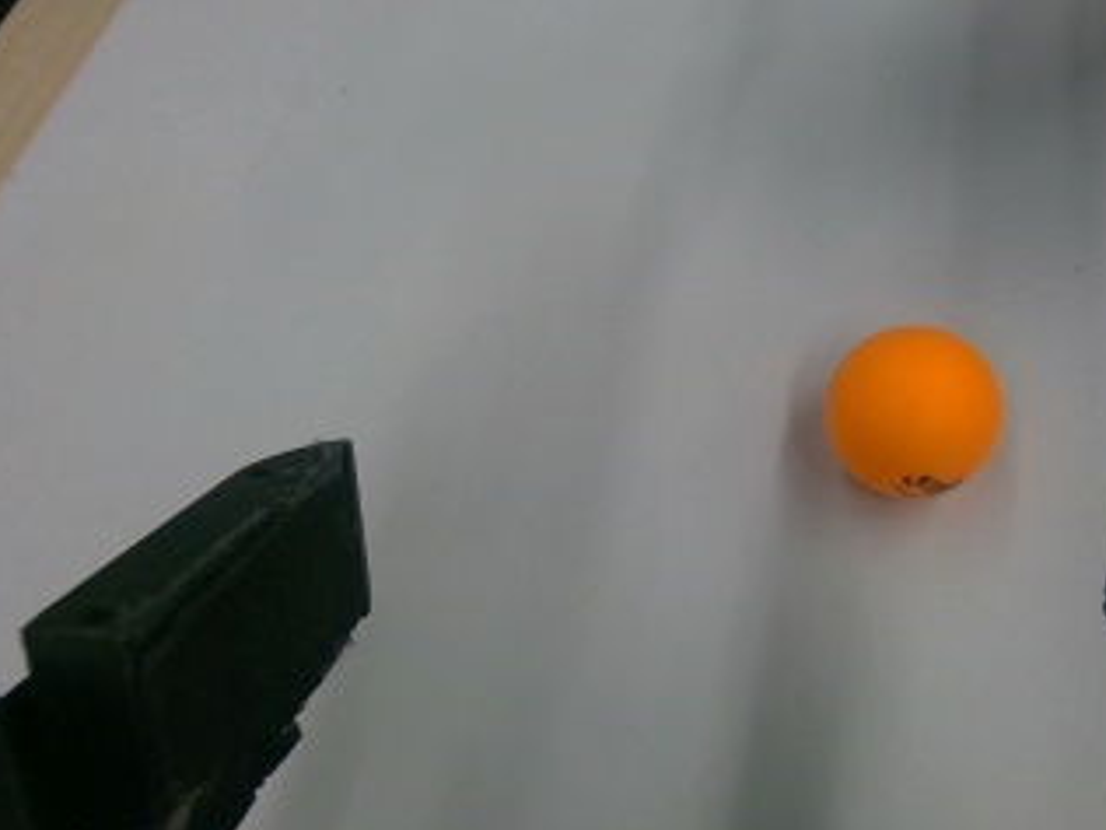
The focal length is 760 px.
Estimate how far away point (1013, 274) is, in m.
0.22
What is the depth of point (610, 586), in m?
0.20
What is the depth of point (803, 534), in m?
0.20
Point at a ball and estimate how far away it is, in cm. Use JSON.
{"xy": [915, 411], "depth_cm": 16.4}
